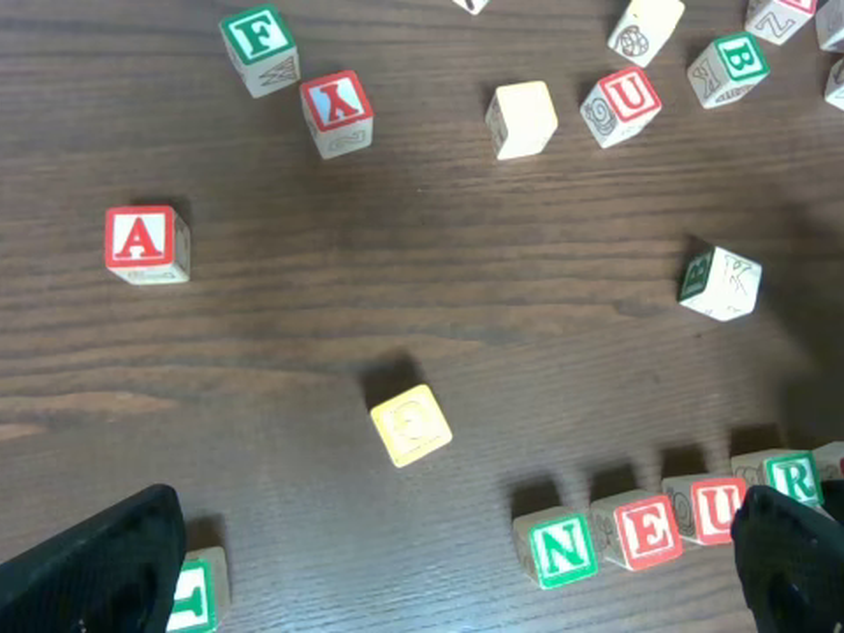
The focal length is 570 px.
Which edge of the image, right or left, should be trimmed inward to remove the pale cube near (721, 275) while keeping the yellow cube near (412, 428)?
right
Reading the image from its left edge, does the yellow cube near (412, 428) come later than the green-lettered cube near (552, 530)?
no
Which horizontal direction in the image must a gripper holding the green-lettered cube near (552, 530) go to deliver it to the pale cube near (721, 275), left or right?
right
